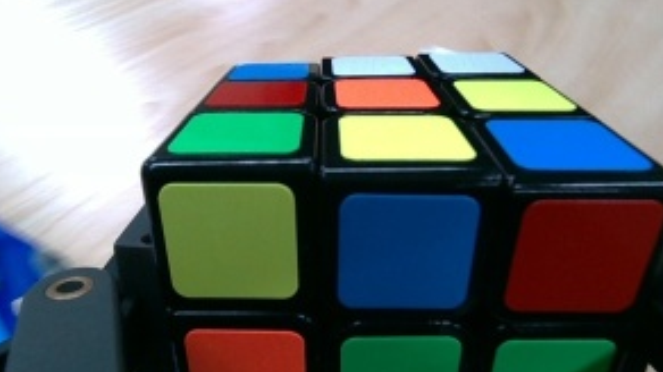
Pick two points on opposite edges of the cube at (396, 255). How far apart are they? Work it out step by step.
Actual size ≈ 6.3 cm
Edge pixels: (157, 255), (659, 255)
Apparent size = 659 − 157 = 502 px
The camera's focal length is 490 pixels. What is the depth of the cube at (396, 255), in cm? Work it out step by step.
Distance = focal length × actual size ÷ apparent size = 490 × 6.3 ÷ 502 = 6.1 cm
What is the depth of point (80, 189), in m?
0.232
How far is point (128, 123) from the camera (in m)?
0.265
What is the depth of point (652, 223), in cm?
5.9
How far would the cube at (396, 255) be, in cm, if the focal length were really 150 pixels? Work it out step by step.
Distance = focal length × actual size ÷ apparent size = 150 × 6.3 ÷ 502 = 1.9 cm
